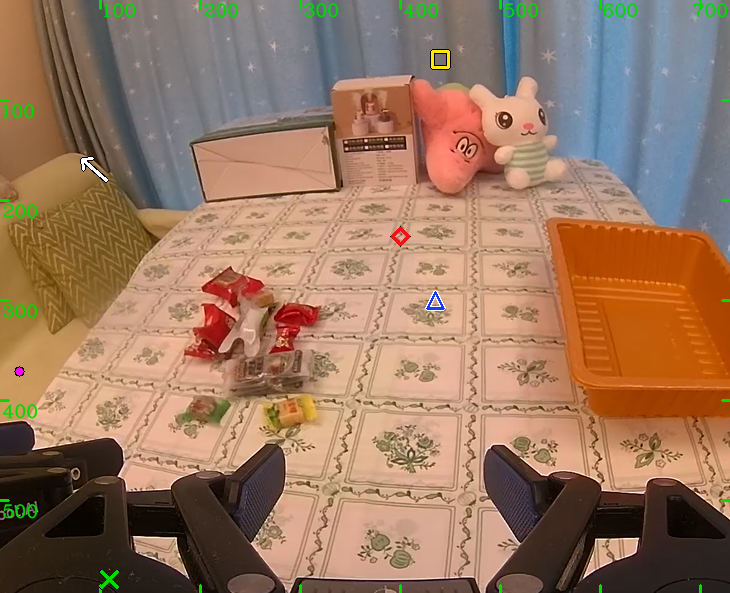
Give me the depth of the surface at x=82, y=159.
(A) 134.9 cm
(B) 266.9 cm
(A) 134.9 cm
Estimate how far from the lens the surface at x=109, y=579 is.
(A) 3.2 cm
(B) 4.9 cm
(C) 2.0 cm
(B) 4.9 cm
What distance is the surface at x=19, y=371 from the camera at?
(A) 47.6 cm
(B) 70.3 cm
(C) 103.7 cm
(C) 103.7 cm
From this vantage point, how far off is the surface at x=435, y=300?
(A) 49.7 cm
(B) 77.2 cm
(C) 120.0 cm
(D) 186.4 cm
(A) 49.7 cm
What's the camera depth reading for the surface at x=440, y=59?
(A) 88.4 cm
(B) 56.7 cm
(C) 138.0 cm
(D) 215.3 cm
(A) 88.4 cm
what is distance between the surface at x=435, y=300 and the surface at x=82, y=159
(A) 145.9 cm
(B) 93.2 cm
(A) 145.9 cm
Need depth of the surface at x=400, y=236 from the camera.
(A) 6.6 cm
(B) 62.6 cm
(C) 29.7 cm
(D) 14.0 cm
(B) 62.6 cm
